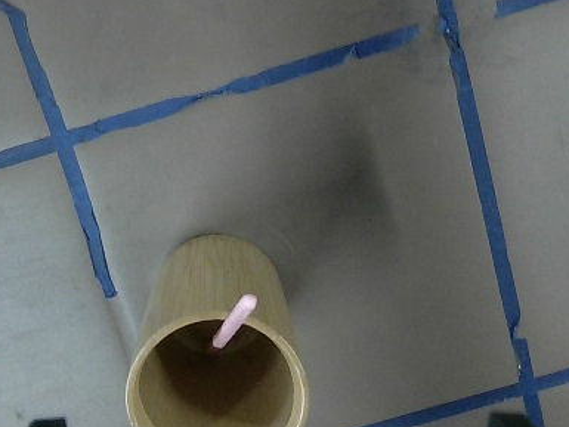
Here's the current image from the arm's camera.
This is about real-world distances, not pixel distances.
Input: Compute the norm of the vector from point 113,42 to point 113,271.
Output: About 0.139m, straight-line.
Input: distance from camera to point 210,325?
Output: Point 210,325 sits about 0.422m away.
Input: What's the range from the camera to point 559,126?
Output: I'd say 0.421m.
